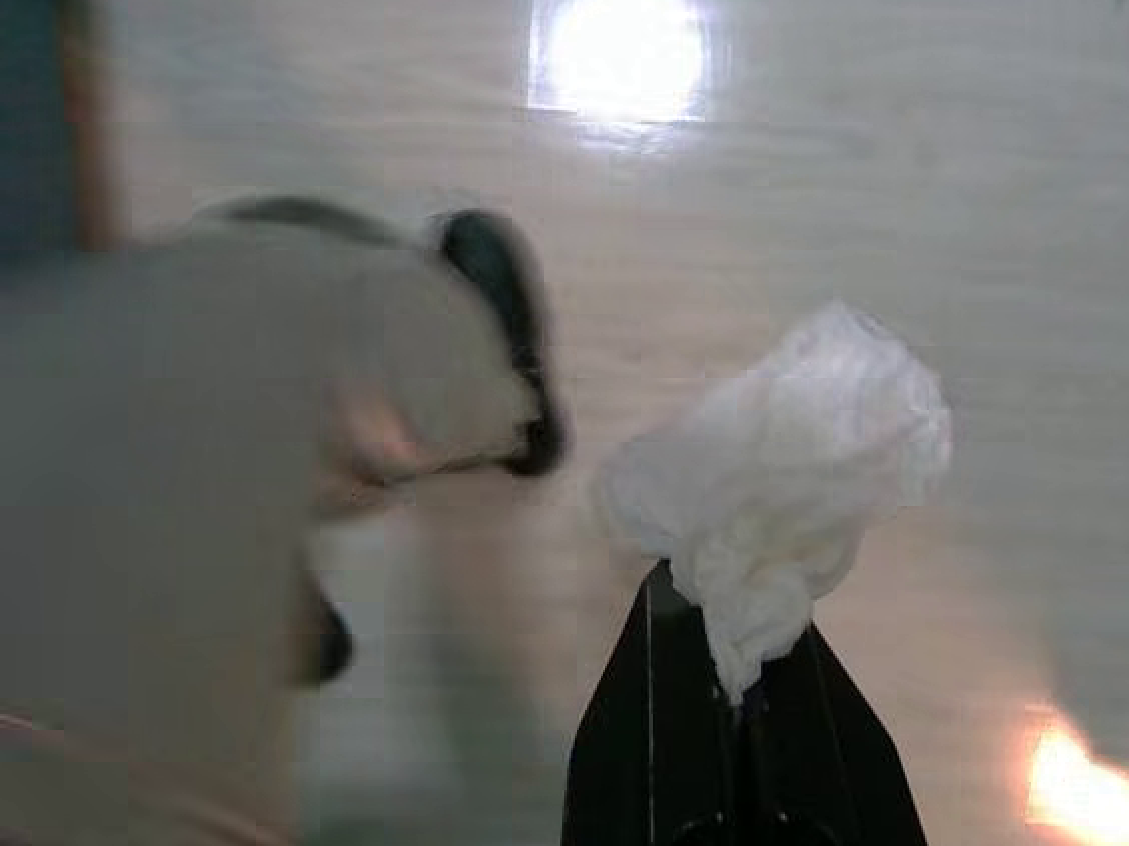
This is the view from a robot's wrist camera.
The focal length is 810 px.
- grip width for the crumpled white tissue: 1.0 inches
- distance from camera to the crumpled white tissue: 3.4 inches
